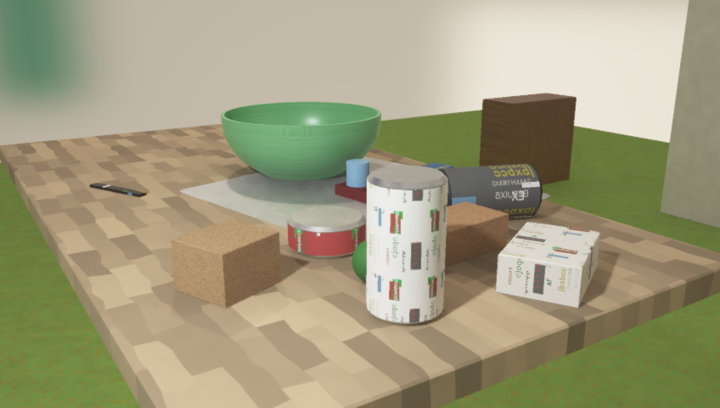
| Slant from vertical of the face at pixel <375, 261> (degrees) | 0 |
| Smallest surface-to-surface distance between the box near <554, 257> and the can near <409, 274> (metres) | 0.061 |
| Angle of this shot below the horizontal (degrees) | 17 |
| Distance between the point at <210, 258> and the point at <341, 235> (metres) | 0.156 |
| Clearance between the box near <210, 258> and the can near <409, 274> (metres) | 0.097 |
